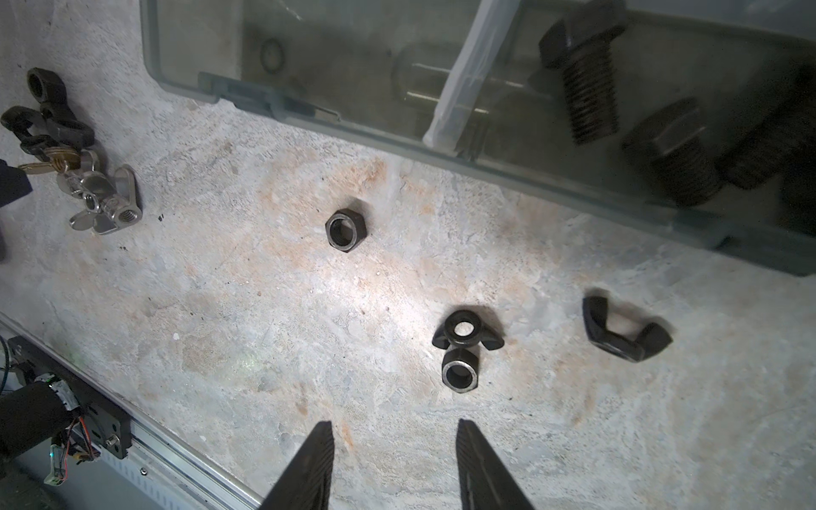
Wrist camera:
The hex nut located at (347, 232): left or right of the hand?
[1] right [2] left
2

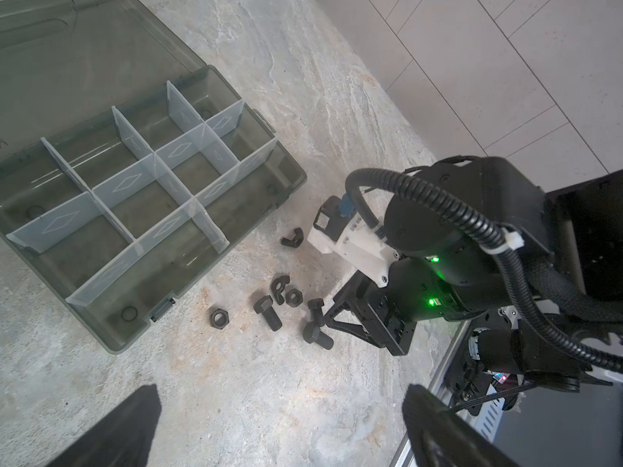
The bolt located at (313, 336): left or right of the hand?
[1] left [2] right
2

